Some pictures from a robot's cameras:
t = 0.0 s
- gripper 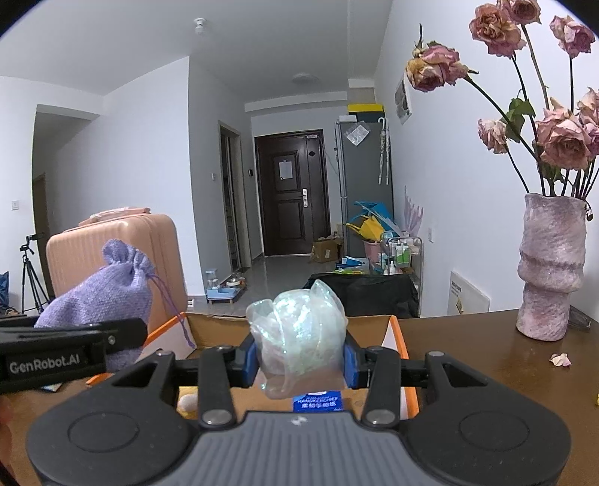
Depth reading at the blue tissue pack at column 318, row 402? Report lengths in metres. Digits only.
0.26
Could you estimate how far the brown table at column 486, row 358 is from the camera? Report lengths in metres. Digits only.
0.33
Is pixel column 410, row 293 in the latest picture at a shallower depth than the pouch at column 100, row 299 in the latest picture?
no
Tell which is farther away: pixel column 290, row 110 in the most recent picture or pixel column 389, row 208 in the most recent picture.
pixel column 290, row 110 in the most recent picture
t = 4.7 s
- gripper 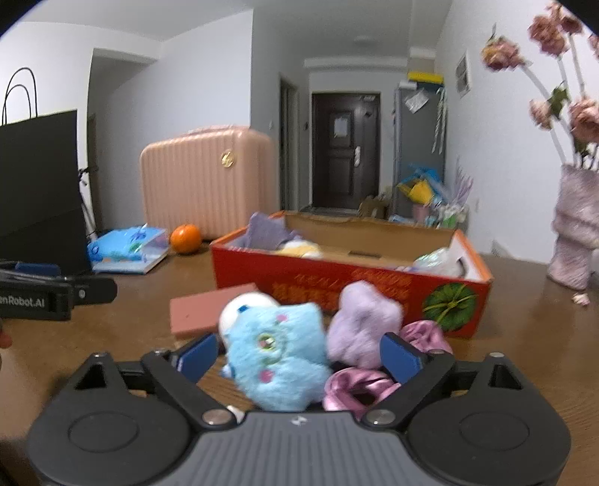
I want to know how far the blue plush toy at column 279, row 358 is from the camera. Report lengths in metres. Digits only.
0.18
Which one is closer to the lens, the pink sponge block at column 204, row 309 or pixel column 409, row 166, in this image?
pink sponge block at column 204, row 309
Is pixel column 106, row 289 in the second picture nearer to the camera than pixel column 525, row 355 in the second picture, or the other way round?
pixel column 106, row 289 in the second picture
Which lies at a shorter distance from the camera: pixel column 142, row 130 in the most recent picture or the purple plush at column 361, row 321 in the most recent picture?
purple plush at column 361, row 321 in the most recent picture
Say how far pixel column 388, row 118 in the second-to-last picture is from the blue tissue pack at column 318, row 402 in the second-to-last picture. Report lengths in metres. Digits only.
2.89
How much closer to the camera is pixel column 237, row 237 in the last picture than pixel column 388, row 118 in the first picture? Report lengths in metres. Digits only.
2.06
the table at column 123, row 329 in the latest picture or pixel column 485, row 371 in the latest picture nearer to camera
pixel column 485, row 371 in the latest picture
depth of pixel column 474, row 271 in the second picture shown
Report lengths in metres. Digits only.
0.28
